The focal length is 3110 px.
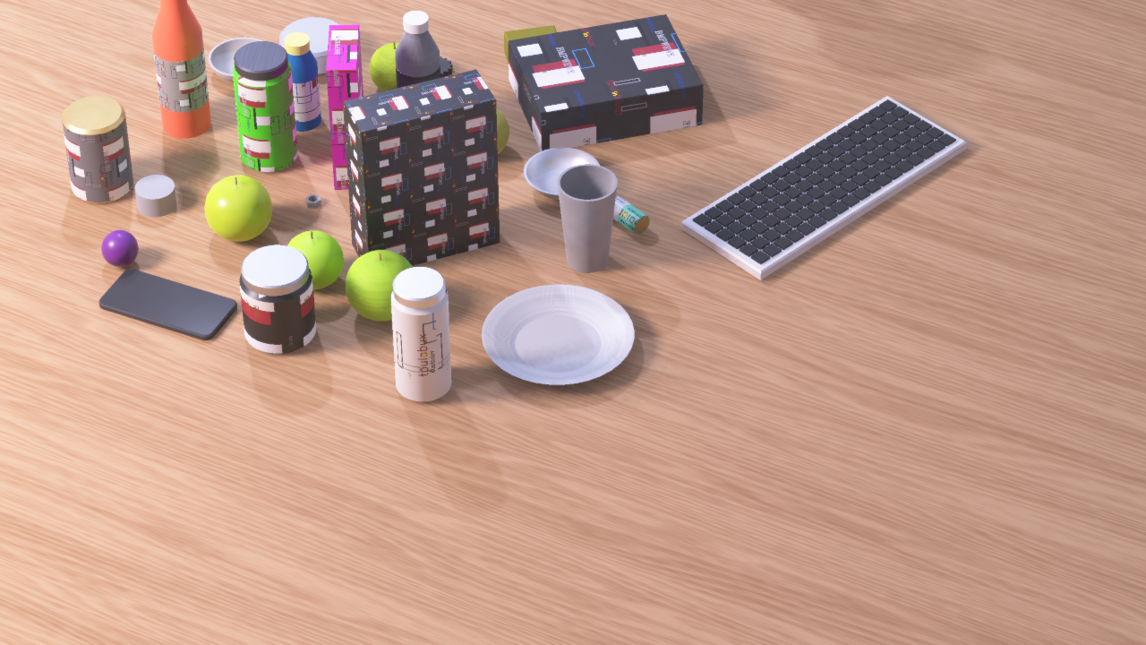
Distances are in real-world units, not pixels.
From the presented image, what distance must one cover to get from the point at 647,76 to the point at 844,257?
1.173 ft

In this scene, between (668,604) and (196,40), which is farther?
(196,40)

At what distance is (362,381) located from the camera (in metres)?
3.456

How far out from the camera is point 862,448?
11.056ft

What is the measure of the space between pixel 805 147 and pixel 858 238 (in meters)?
0.167

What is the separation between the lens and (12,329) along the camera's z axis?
138.78 inches

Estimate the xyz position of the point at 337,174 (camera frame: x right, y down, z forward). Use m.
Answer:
(-0.280, -0.176, 3.699)

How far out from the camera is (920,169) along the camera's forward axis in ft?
12.198

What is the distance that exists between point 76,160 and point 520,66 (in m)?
0.552

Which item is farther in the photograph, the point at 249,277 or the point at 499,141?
the point at 499,141

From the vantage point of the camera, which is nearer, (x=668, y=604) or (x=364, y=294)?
(x=668, y=604)

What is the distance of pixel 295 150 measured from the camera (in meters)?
3.741

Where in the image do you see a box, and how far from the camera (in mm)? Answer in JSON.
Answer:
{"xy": [423, 168], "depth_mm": 3522}

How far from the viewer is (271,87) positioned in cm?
365.3

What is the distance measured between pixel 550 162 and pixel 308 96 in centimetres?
30.7

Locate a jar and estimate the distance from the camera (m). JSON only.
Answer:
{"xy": [265, 107], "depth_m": 3.669}

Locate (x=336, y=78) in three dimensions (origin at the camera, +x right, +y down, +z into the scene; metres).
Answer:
(-0.275, -0.283, 3.607)

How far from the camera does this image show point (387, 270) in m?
3.486

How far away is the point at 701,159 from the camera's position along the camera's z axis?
3757 millimetres
